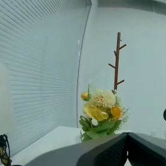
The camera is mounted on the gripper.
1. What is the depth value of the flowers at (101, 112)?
18 cm
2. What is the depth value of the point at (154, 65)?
98 cm
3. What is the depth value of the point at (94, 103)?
19 cm
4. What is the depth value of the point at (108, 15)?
132 cm
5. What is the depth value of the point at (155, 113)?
93 cm
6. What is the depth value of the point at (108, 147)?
7 cm
